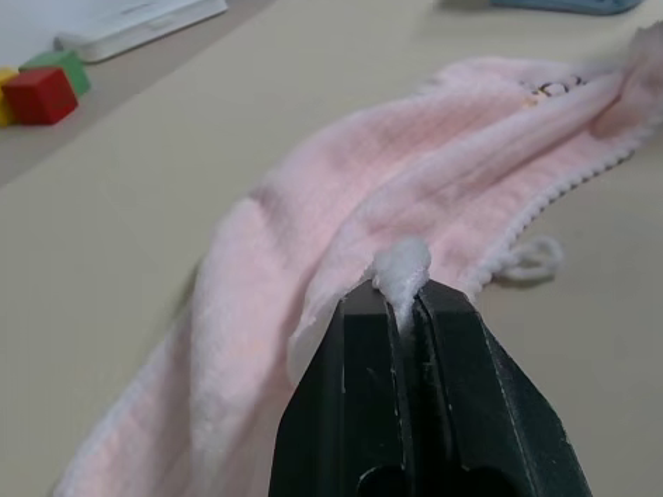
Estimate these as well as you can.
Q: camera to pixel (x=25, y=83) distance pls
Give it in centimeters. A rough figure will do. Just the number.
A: 49
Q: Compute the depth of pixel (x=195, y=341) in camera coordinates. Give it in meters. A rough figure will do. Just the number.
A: 0.22
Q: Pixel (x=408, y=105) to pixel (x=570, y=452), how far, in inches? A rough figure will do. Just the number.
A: 11
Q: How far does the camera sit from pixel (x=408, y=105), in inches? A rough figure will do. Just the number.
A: 13
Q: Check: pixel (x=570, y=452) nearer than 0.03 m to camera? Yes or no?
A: No
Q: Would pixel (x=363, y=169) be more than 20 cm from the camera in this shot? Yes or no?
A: Yes
